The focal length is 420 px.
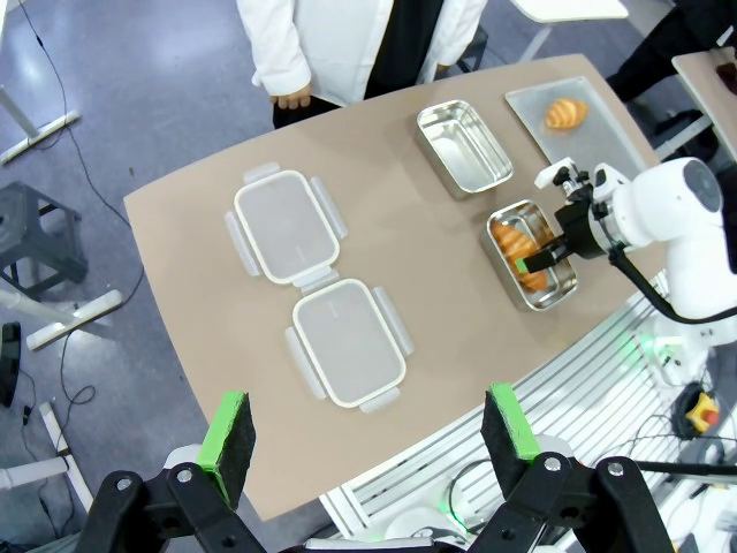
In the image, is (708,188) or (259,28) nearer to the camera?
(708,188)

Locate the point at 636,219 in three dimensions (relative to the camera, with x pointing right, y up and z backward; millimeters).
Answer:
(329, 78, -436)

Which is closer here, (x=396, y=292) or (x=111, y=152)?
(x=396, y=292)

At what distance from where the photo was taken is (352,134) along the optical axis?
0.75 m

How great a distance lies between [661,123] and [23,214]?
3167 mm

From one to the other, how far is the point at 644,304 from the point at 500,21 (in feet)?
6.88

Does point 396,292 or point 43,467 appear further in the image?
point 43,467

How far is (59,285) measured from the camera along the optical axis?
1.41 m

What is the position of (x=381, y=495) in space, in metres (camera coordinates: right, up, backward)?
(0.026, -0.406, -0.727)

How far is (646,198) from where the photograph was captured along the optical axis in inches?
16.13

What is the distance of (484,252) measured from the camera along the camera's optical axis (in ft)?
2.40

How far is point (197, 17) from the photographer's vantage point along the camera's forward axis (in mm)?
1821

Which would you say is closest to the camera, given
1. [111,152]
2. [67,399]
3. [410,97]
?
[410,97]

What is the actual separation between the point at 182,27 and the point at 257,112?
789mm

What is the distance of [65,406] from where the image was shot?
1.30 m

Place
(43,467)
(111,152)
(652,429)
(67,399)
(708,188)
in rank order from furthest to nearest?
(111,152) > (67,399) > (43,467) > (652,429) > (708,188)

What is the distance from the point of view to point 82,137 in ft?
5.14

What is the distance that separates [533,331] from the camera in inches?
27.90

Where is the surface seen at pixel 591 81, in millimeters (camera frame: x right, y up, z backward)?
(602, 543, -923)

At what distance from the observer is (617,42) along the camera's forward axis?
240.3cm

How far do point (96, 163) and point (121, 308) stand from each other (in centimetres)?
70.0

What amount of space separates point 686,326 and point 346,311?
2.665 ft

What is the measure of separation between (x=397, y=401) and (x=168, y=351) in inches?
44.23
